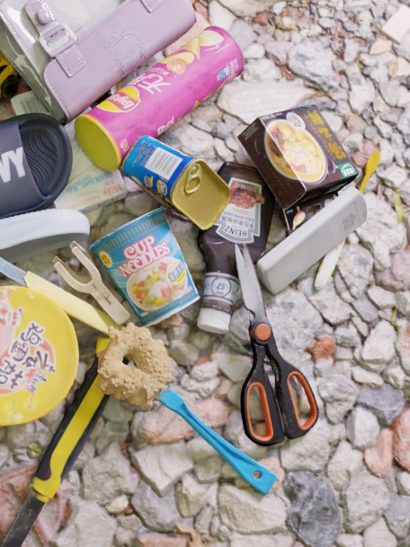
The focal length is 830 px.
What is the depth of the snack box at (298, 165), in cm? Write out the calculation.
Edges: (272, 113), (322, 196)
Actual span parallel to the image plane ≈ 11.2 cm
Span in pixels = √((322 - 272)² + (196 - 113)²) = 97 px
Distance from the camera = focal length · actual span / span in pixels = 830 · 11.2 / 97 = 95.8 cm
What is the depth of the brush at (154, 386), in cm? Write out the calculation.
Edges: (98, 365), (276, 479)
Actual span parallel to the image plane ≈ 22.9 cm
Span in pixels = √((276 - 98)² + (479 - 365)²) = 211 px
Distance from the camera = focal length · actual span / span in pixels = 830 · 22.9 / 211 = 90.1 cm
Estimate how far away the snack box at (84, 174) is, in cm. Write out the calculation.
Edges: (32, 92), (84, 212)
Actual span parallel to the image plane ≈ 15.2 cm
Span in pixels = √((84 - 32)² + (212 - 92)²) = 131 px
Distance from the camera = focal length · actual span / span in pixels = 830 · 15.2 / 131 = 96.3 cm
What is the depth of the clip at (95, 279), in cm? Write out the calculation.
Edges: (70, 244), (124, 323)
Actual span parallel to the image plane ≈ 10.4 cm
Span in pixels = √((124 - 70)² + (323 - 244)²) = 96 px
Distance from the camera = focal length · actual span / span in pixels = 830 · 10.4 / 96 = 89.9 cm
